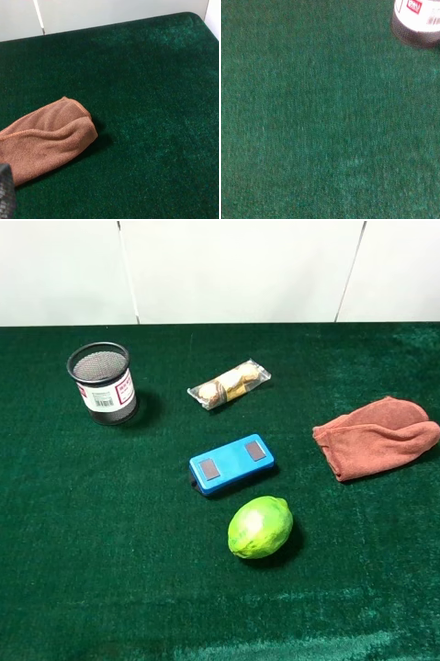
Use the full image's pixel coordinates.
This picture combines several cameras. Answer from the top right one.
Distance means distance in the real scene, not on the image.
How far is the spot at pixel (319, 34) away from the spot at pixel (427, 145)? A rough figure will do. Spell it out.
eight inches
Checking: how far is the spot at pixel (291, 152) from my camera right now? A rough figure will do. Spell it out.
fifteen inches
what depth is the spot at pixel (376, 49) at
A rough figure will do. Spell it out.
seventeen inches
